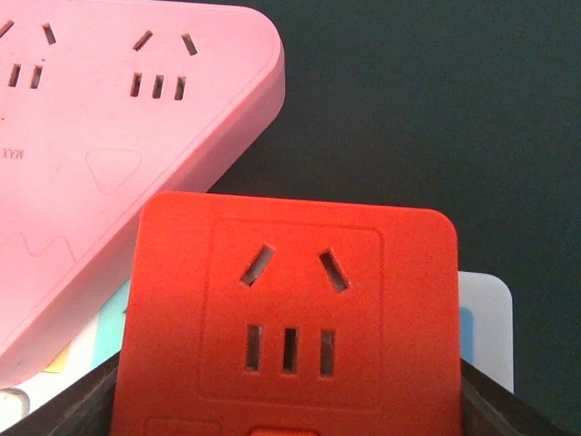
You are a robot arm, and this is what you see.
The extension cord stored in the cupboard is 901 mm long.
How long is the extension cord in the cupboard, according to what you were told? The extension cord in the cupboard is 901 mm long.
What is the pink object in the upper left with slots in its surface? A power strip
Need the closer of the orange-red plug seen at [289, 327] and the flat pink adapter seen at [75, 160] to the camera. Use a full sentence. Looking at the orange-red plug seen at [289, 327] and the flat pink adapter seen at [75, 160], what sits nearer the lens is the orange-red plug.
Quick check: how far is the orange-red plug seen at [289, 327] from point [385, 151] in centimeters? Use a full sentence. Going straight from the orange-red plug seen at [289, 327] to point [385, 151] covers 11.9 centimeters.
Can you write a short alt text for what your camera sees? Two slotted electrical outlet devices in bright colours are seen close up against a dark surface.
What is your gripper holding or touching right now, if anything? The gripper appears to be holding a red block with socket slots between its dark fingers.
